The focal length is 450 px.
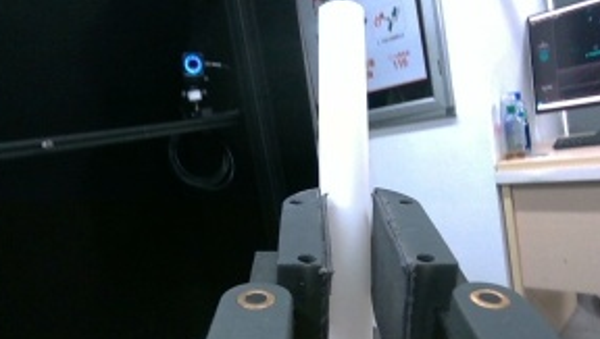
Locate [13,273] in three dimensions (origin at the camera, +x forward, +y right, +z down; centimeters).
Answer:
(119.1, -75.7, 27.7)

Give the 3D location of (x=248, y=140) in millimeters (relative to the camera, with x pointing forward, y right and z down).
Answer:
(1701, -188, -105)

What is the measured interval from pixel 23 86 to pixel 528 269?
1556 mm

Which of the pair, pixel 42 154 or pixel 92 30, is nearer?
pixel 42 154

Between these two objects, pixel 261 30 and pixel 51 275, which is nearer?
pixel 51 275

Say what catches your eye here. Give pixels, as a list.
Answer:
- rod (346,138)

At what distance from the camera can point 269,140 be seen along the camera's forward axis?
5.426ft

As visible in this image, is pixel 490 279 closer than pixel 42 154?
No

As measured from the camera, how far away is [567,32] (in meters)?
1.54

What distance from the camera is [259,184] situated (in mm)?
1692

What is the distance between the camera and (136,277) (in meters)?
1.42

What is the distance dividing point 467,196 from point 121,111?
1127 mm

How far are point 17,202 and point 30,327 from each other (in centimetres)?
34.1

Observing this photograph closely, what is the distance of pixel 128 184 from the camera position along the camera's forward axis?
1416mm

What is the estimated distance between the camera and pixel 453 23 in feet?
4.64

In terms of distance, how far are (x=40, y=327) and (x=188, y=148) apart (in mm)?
693

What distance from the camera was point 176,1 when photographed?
5.097 feet

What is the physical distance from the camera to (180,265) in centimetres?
152.2
